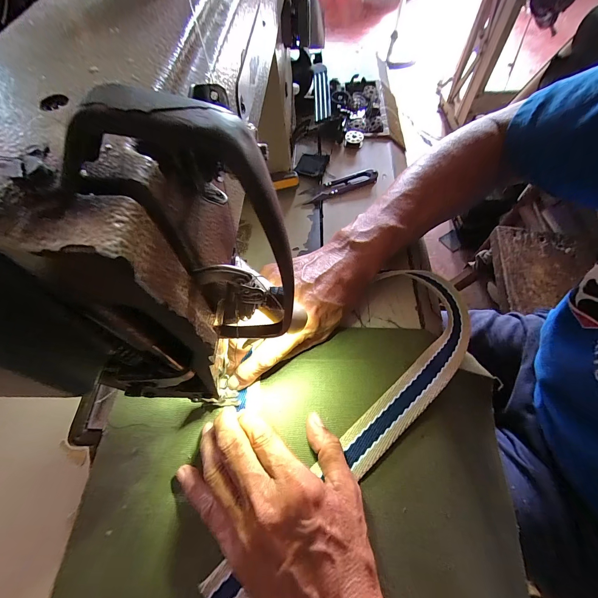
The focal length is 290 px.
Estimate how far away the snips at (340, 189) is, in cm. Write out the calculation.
Edge pixels: (304, 202), (378, 176)
Real size ≈ 9.8 cm
Apparent size = sqrt((378 - 304)^2 + (202 - 176)^2) = 78 px
Distance from the camera = focal length * real size / apparent size = 290 * 9.8 / 78 = 36.4 cm
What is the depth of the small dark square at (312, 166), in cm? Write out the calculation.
Edge pixels: (295, 166), (327, 166)
Real size ≈ 4.0 cm
Apparent size = 327 - 295 = 32 px
Distance from the camera = focal length * real size / apparent size = 290 * 4.0 / 32 = 36.2 cm
